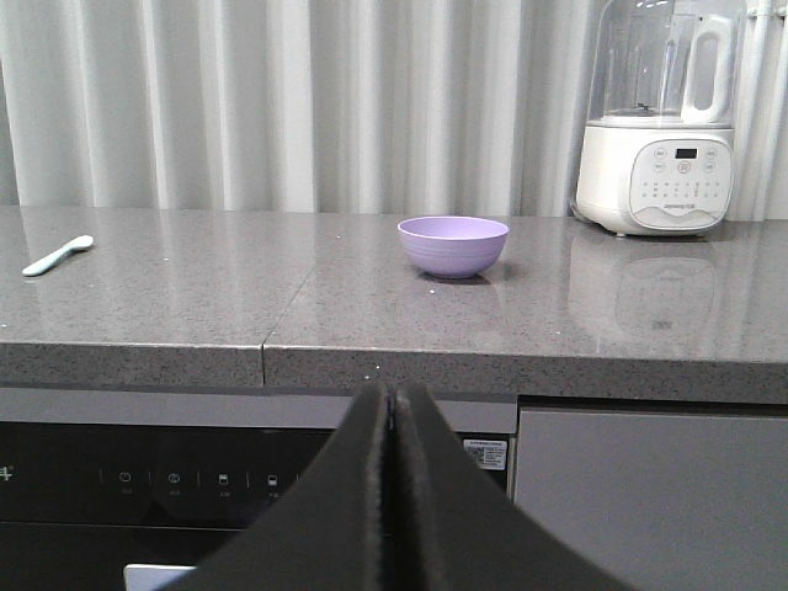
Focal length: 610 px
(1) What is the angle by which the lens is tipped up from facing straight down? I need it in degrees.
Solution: roughly 71 deg
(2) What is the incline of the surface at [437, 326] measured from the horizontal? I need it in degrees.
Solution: roughly 0 deg
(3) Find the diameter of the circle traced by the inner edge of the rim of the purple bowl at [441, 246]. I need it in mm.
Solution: roughly 128 mm
